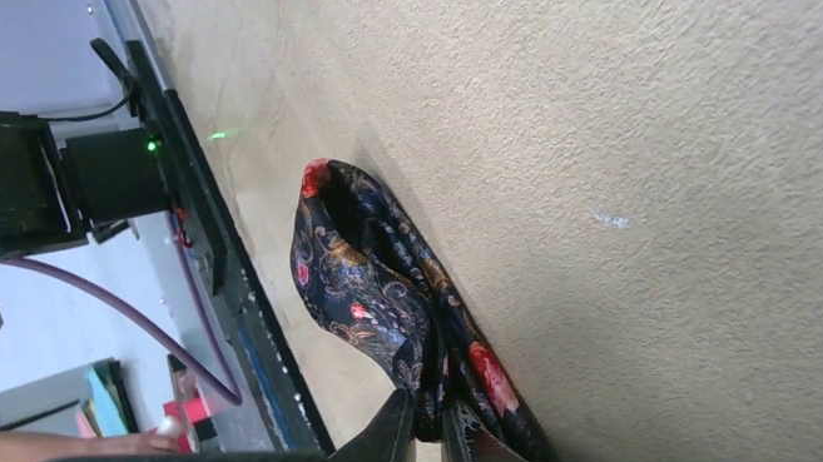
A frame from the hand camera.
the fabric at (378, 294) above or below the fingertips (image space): Above.
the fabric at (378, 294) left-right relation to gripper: Left.
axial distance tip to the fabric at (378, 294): 0.016 m.
